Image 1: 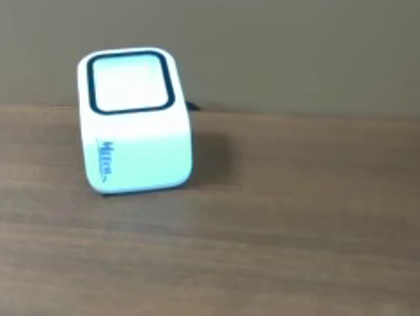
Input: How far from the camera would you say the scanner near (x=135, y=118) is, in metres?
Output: 0.471 metres
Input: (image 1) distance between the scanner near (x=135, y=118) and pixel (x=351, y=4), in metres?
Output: 0.246 metres
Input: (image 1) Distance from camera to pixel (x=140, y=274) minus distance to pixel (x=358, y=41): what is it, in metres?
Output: -0.190 metres
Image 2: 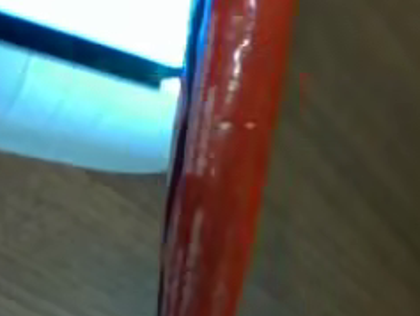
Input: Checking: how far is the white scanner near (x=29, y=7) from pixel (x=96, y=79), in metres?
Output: 0.021 metres
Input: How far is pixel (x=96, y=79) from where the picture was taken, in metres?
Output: 0.127 metres
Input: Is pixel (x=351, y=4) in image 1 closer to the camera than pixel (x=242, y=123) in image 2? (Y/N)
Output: N
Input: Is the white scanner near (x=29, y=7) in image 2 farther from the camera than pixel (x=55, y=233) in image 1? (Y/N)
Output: N
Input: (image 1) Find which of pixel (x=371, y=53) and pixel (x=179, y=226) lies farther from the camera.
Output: pixel (x=371, y=53)
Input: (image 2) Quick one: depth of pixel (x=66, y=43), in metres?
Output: 0.121 metres
